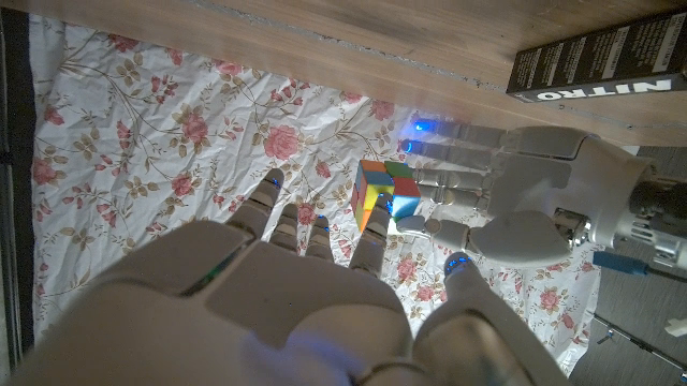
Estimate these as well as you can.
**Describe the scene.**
Two pale robotic hands with small blue lights reach around a colorful puzzle cube. Beneath them is a wrinkled white covering printed with pink and red flowers. A black box lettered NITRO sits near a wooden surface at the upper right.

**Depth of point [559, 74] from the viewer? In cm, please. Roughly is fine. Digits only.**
23

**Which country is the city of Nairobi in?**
Nairobi is in Kenya.

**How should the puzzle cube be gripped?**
Gently, by two opposite faces.

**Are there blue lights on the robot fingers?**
Yes, some of the fingers have glowing blue lights.

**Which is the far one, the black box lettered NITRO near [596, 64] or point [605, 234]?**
black box lettered NITRO near [596, 64]

